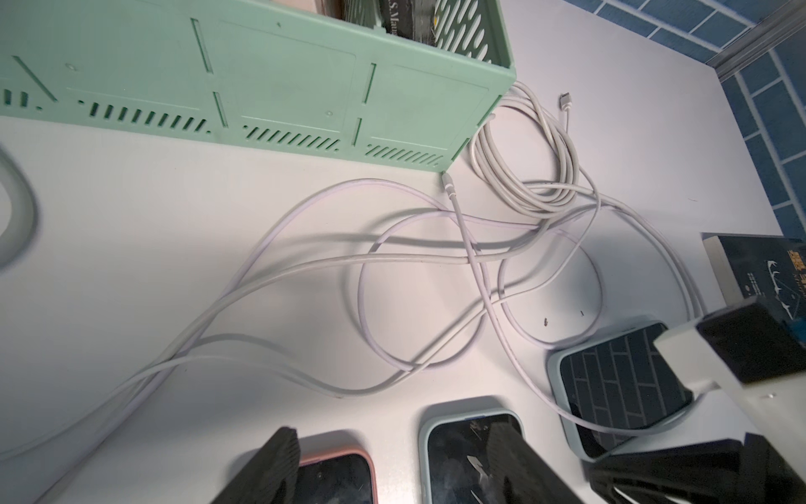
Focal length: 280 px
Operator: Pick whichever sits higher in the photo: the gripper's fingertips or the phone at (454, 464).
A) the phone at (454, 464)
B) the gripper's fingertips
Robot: B
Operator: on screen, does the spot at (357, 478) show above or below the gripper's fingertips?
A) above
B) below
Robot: B
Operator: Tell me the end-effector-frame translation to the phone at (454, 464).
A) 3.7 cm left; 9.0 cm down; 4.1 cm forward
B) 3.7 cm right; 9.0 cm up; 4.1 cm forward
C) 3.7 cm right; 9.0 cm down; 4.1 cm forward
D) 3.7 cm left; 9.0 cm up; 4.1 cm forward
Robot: C
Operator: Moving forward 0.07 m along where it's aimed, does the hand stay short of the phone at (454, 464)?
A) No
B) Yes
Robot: A
